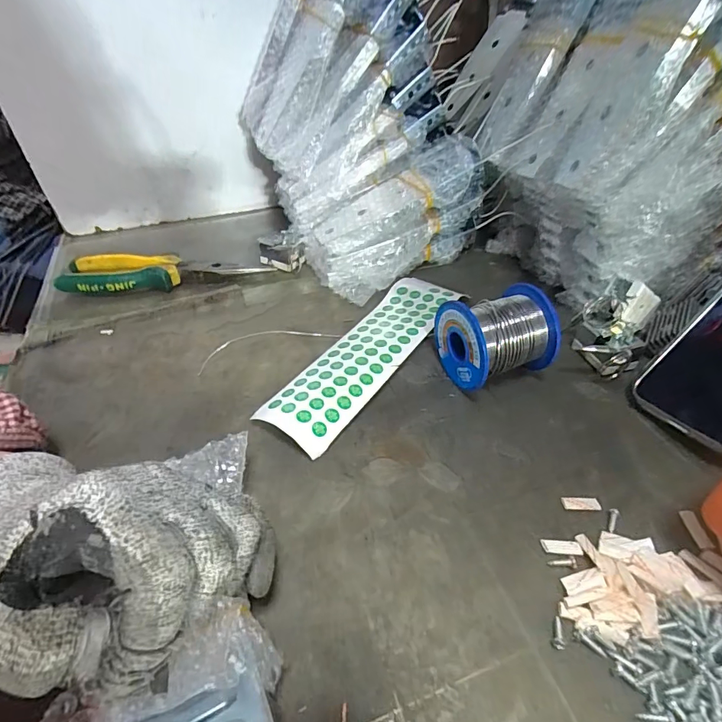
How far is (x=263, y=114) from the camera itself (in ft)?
1.340

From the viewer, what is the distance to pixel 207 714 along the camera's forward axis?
155 mm

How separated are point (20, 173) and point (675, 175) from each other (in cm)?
101.2

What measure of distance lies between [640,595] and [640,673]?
0.032m

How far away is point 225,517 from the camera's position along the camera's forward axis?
179 millimetres

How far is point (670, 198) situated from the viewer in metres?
0.301

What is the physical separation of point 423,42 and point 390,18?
0.035 metres

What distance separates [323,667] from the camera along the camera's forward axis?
0.193 meters

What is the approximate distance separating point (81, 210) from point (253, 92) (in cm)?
24.2

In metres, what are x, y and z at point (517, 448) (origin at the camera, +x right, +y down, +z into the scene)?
(0.101, 0.056, 0.278)

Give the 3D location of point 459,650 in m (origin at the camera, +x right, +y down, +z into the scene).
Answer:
(0.045, 0.131, 0.196)

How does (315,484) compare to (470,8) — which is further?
(470,8)

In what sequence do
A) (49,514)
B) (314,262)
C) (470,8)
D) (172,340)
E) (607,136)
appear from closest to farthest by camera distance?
(49,514) → (607,136) → (172,340) → (314,262) → (470,8)

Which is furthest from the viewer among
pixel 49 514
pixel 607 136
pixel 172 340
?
pixel 172 340

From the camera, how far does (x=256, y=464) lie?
0.269 meters

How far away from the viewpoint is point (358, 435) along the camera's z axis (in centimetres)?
28.5

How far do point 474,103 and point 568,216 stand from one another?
178 millimetres

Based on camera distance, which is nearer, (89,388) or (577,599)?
(577,599)

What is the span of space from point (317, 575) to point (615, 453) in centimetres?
19.7

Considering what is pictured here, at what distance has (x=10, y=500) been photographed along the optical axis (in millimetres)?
182

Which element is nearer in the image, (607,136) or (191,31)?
(607,136)

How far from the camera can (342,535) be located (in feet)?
0.775

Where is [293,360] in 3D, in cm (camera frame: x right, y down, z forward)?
(-5.3, -0.1, 33.5)
